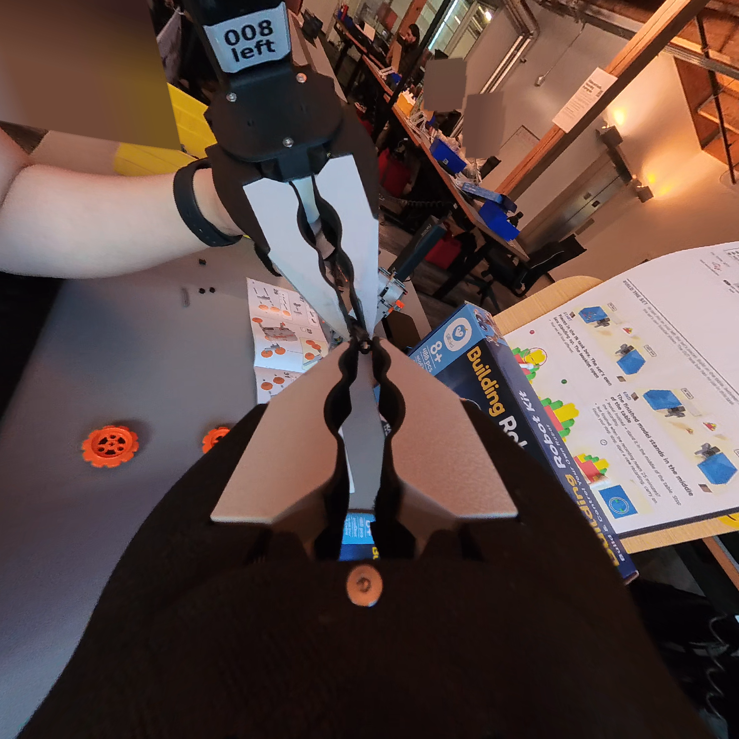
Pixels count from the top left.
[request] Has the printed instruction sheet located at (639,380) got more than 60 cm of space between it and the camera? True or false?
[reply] false
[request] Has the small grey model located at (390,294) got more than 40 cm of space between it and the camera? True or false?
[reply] true
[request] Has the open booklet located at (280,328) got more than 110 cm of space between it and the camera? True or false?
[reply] false
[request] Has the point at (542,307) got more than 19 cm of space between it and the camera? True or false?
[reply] true
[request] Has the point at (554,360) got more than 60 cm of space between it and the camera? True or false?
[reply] false
